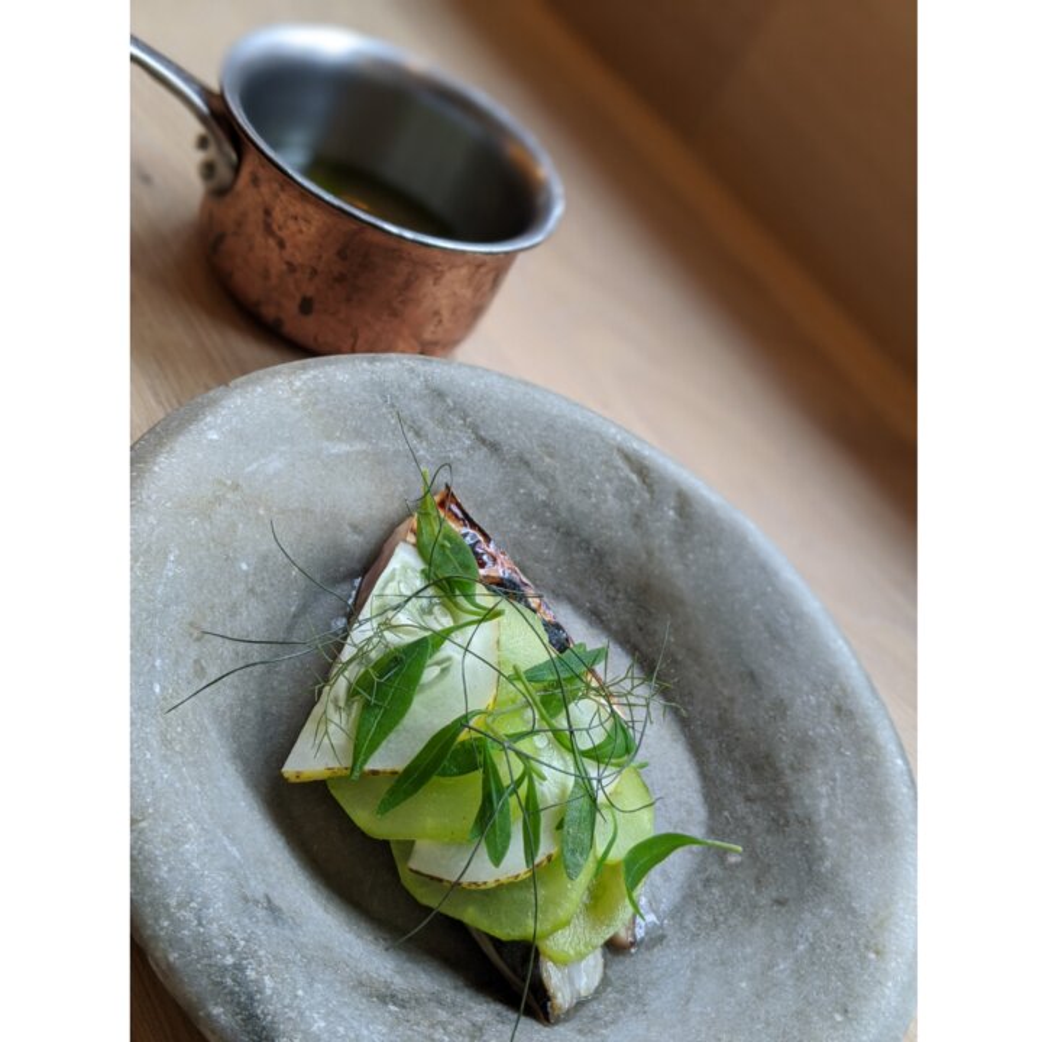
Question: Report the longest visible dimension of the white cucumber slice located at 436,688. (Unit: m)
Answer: Around 0.064 meters, longest side.

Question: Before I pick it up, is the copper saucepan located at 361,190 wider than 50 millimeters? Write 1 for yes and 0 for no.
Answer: 1

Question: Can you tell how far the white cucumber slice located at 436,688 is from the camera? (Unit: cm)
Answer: Looks like 46.3 centimeters.

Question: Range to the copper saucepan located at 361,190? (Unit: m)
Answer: That's 0.627 meters.

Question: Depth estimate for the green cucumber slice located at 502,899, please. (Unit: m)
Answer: 0.453 meters.

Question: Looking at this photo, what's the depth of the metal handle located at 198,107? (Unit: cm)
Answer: About 54.3 centimeters from the camera.

